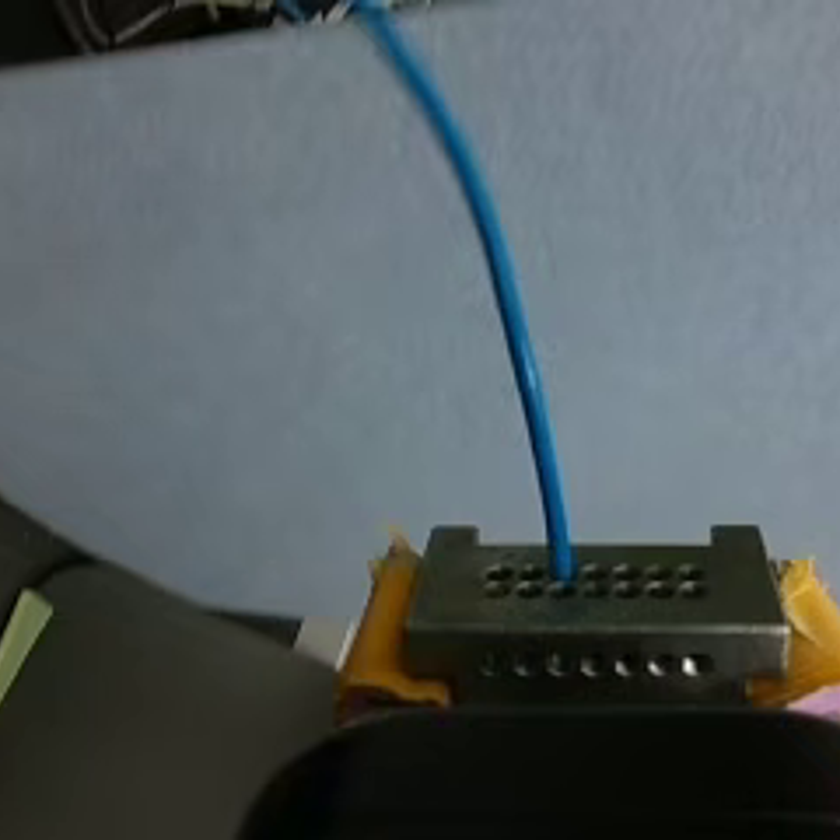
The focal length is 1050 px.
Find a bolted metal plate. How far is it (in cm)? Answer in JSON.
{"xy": [656, 631], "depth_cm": 10.8}
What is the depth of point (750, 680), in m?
0.110
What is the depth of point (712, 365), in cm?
50.5
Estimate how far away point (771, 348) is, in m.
0.490
